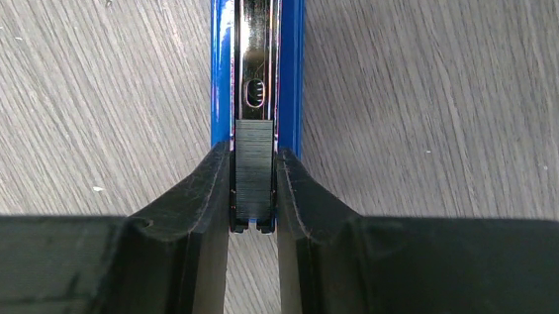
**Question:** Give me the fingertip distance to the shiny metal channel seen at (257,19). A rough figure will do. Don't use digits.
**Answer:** five centimetres

